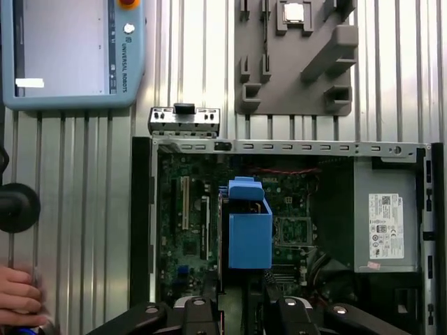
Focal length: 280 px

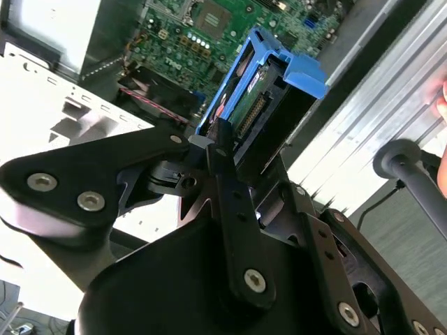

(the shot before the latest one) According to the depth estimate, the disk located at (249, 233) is 5.1 in from the camera.
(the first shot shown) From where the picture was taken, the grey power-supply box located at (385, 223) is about 12.9 in away.
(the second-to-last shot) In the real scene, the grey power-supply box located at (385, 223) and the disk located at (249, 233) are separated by 10.7 in, point to point.
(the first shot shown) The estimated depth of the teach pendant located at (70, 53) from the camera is 17.7 in.
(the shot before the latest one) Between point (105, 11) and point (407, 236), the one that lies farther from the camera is point (105, 11).
